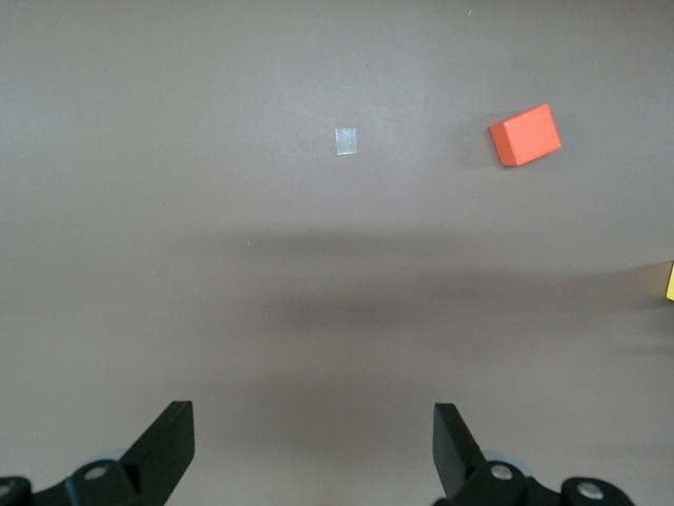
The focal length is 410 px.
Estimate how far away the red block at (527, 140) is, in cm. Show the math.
Real size ≈ 5.3 cm
Edges: (517, 114), (535, 159)
Size in pixels = √((535 − 517)² + (159 − 114)²) = 48 px
Distance from the camera = focal length × real size / size in pixels = 410 × 5.3 / 48 = 45.3 cm
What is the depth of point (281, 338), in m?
0.538
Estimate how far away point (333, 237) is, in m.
0.506
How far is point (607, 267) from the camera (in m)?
0.503
